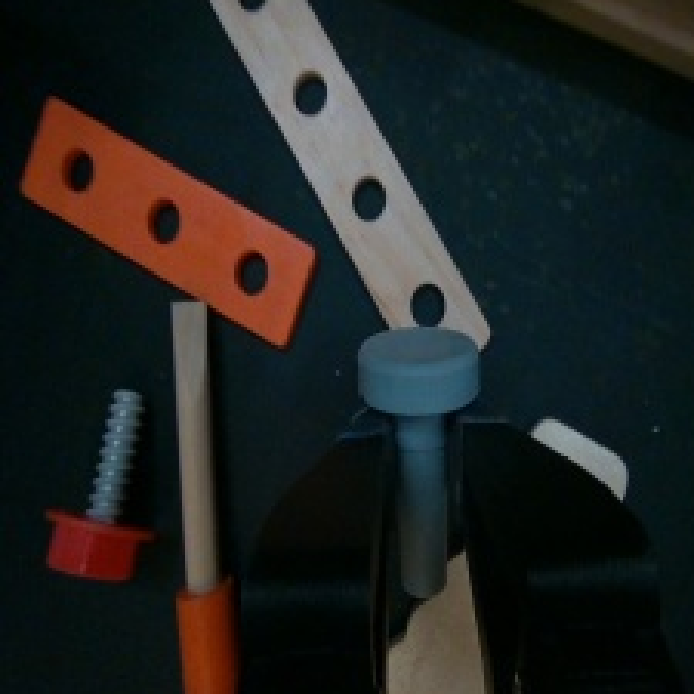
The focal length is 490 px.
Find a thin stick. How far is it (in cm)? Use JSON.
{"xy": [189, 353], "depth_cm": 17.2}
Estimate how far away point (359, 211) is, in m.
0.180
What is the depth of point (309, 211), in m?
0.180
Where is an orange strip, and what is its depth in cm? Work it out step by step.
Pixel: (217, 242)
Edge pixels: (35, 142), (300, 300)
Apparent size = sqrt((300 - 35)**2 + (300 - 142)**2) = 309 px
Actual size ~ 11.4 cm
Distance = focal length * actual size / apparent size = 490 * 11.4 / 309 = 18.1 cm
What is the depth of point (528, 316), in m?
0.177
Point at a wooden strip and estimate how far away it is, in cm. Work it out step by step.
Pixel: (279, 38)
Edge pixels: (306, 171), (379, 131)
Apparent size = sqrt((379 - 306)**2 + (171 - 131)**2) = 83 px
Actual size ~ 2.9 cm
Distance = focal length * actual size / apparent size = 490 * 2.9 / 83 = 17.1 cm
